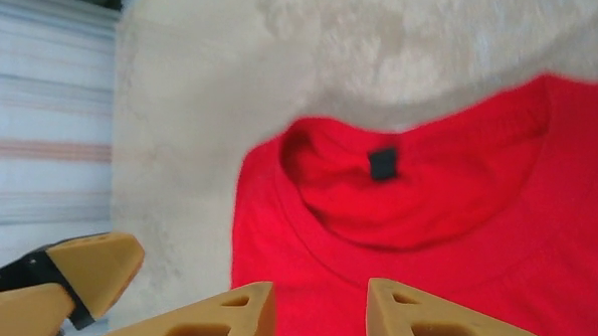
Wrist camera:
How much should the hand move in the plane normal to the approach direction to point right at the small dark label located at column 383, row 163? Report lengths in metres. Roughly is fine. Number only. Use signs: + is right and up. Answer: 0.03, -0.02
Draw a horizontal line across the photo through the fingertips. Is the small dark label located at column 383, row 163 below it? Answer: no
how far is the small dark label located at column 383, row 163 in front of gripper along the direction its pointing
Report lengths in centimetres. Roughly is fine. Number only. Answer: 11
